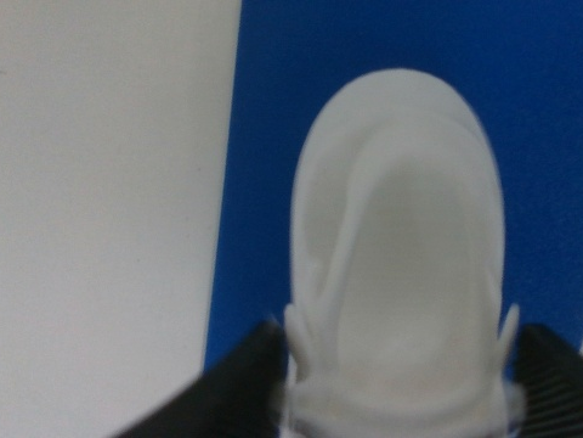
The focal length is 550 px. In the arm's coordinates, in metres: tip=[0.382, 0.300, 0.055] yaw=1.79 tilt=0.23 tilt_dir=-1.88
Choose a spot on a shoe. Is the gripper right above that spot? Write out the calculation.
Shoe: pixel (396, 231)
Going straight down, the gripper lands at: (406, 330)
Gap right in the image ~ -0.004 m
Gap up in the image ~ 0.022 m
Image right, in the arm's axes = (cos(yaw), sin(yaw)) = (cos(1.79), sin(1.79)) = (-0.217, 0.976)
Image up, in the arm's axes = (-sin(yaw), cos(yaw)) = (-0.976, -0.217)
Move = gap right * image right + gap up * image up = -0.004 * (-0.217, 0.976) + 0.022 * (-0.976, -0.217) = (-0.021, -0.009) m
New position = tip + move = (0.382, 0.300) + (-0.021, -0.009) = (0.361, 0.291) m
Length of the move = sqrt((-0.021)**2 + (-0.009)**2) = 0.023 m
Lined up (within 0.02 m)? 0.023 >= 0.02, so no
